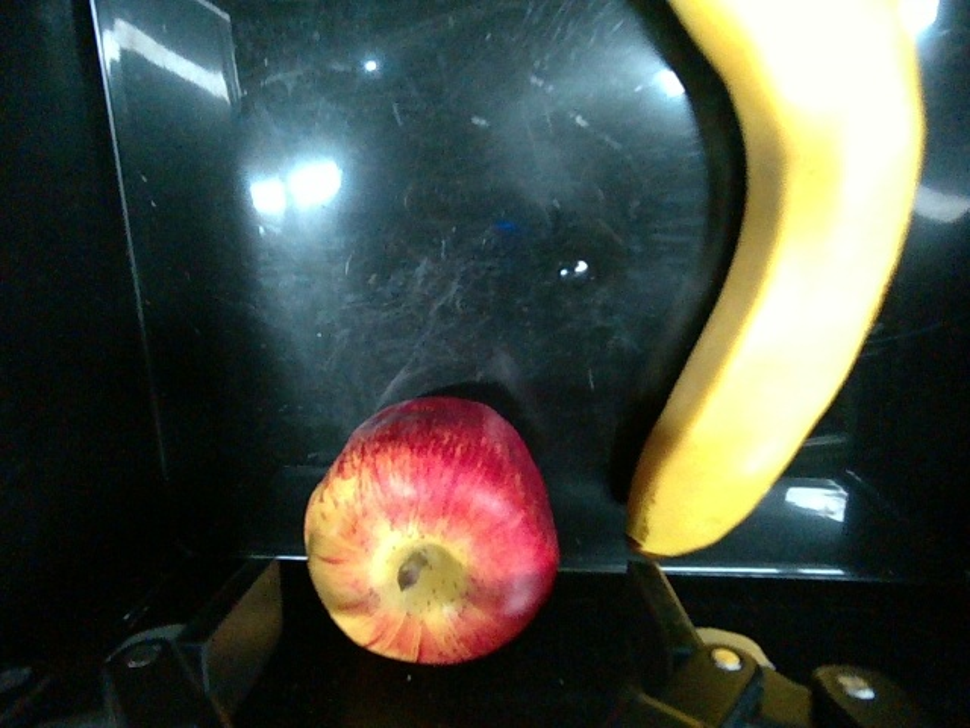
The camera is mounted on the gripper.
### To line the curved banana seen at <787, 290> up horizontally with the red apple seen at <431, 533> in the image, which way should it not slide, left or right?
Right.

### In an unmirrored copy of the camera image, which side of the red apple seen at <431, 533> would the curved banana seen at <787, 290> appear on: left or right?
Right.

